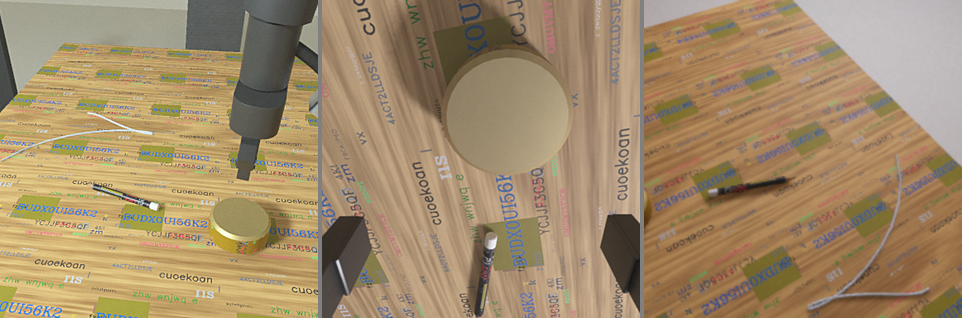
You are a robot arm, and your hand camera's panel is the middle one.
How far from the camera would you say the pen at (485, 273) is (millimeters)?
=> Somewhere near 280 millimeters.
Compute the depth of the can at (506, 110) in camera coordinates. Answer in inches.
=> Roughly 6.9 inches from the viewpoint.
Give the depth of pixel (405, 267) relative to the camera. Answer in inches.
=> Approximately 11.7 inches.
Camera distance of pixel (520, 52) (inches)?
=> 6.4 inches from the camera.
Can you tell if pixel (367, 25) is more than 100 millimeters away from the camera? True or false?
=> true
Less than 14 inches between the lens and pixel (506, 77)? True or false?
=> true
